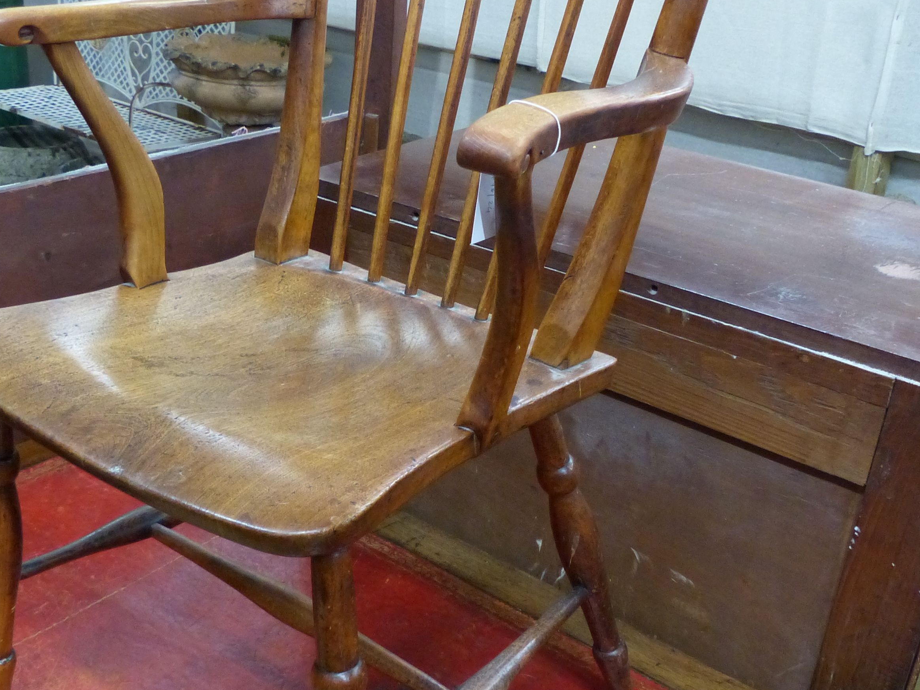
Kindly provide the distance between the wooden plank at pixel (747, 393) and the chair arm elbow at pixel (149, 13). 78 centimetres
